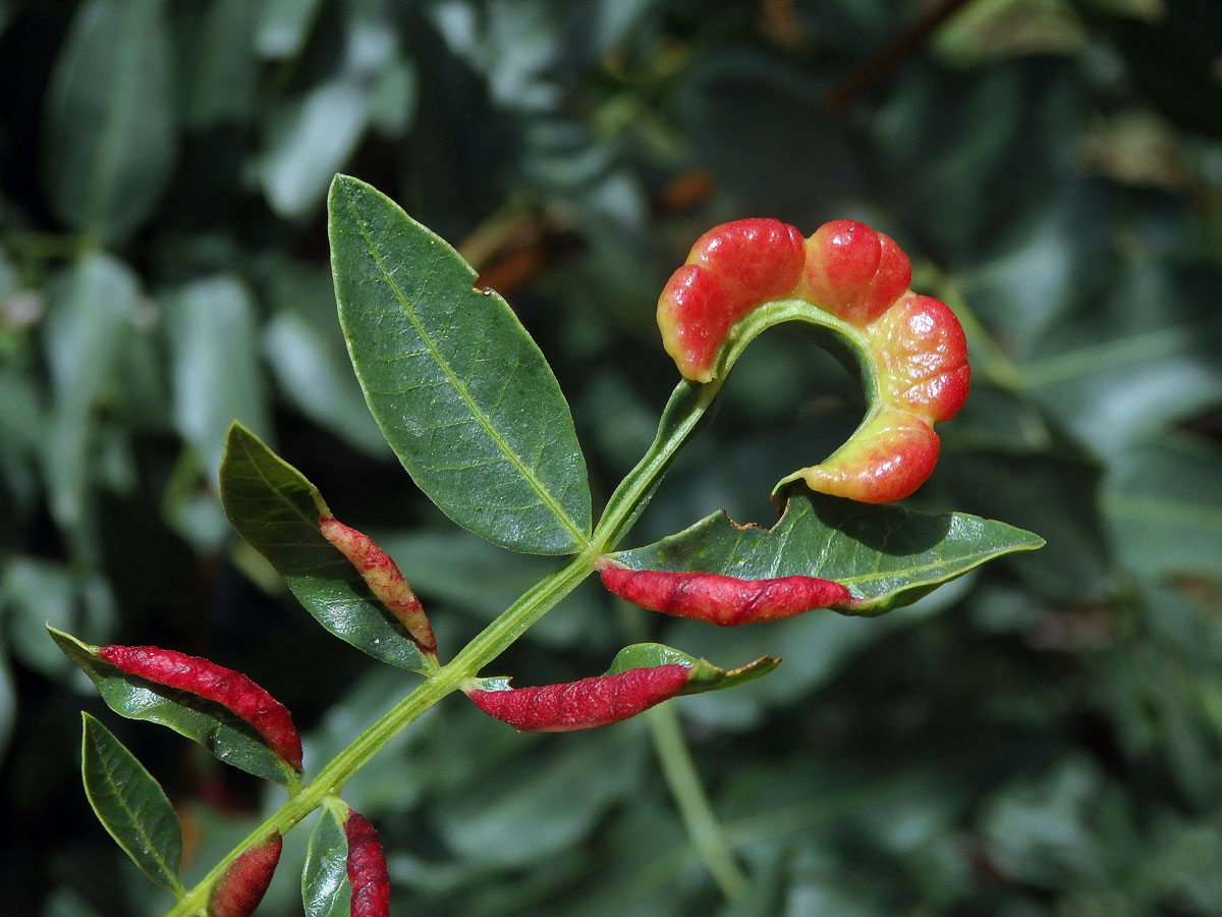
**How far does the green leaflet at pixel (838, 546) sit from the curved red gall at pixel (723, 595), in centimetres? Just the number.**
1.4

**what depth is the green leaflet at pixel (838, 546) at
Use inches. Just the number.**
6.7

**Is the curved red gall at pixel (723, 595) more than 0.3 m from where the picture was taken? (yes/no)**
no

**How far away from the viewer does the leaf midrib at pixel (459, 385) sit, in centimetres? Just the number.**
17.4

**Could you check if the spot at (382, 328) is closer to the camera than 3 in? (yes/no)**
no

